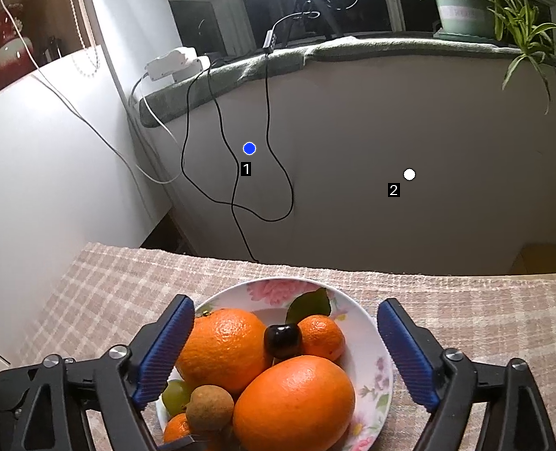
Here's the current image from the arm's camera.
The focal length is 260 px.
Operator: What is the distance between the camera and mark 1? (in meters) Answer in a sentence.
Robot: The camera sees mark 1 at a depth of 0.50 meters.
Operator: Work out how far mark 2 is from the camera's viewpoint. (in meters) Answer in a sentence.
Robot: Mark 2 is at a depth of 0.44 meters.
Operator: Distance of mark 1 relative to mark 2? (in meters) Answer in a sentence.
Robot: A straight line from mark 2 to mark 1 would be 0.31 meters long.
